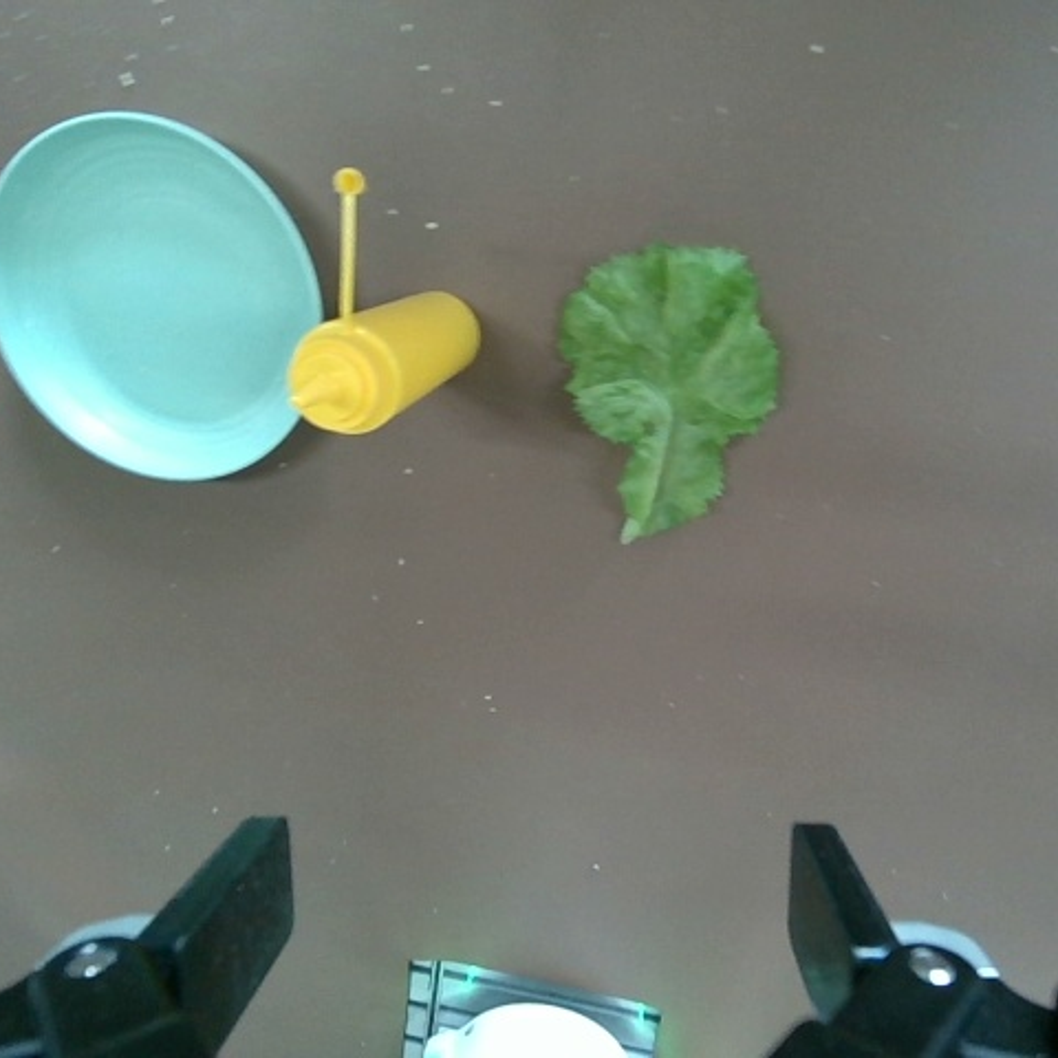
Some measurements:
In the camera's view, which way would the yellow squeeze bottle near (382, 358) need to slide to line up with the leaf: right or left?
right
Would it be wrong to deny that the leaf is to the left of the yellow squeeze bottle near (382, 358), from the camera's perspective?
no
